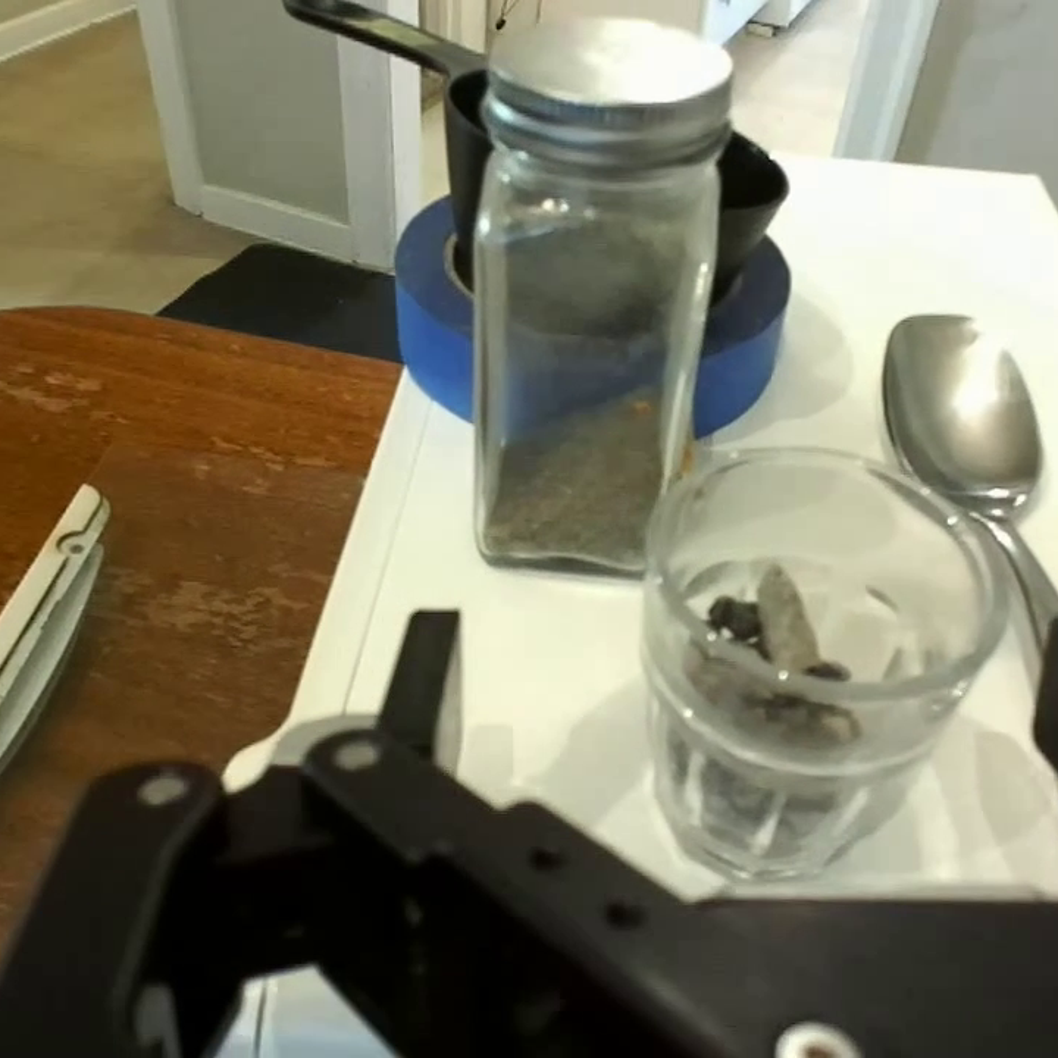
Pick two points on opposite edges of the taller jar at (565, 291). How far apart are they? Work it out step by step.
Physical span ≈ 4.2 cm
Opposite edges: (476, 285), (707, 303)
Span in pixels = √((707 − 476)² + (303 − 285)²) = 232 px
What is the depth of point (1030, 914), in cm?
9.4
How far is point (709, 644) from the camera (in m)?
0.151
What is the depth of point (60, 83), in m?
2.850
